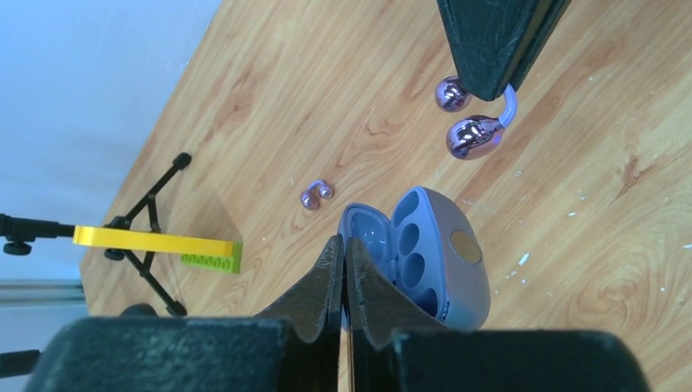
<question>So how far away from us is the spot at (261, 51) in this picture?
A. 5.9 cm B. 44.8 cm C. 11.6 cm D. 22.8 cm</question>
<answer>B. 44.8 cm</answer>
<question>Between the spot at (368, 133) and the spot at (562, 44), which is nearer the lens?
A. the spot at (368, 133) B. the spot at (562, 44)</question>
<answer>B. the spot at (562, 44)</answer>
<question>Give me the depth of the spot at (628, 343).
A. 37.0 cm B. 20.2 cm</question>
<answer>B. 20.2 cm</answer>
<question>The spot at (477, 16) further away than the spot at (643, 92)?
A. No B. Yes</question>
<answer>A. No</answer>
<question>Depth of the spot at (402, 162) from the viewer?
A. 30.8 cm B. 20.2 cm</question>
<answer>A. 30.8 cm</answer>
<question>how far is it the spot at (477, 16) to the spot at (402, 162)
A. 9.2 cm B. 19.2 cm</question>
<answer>B. 19.2 cm</answer>
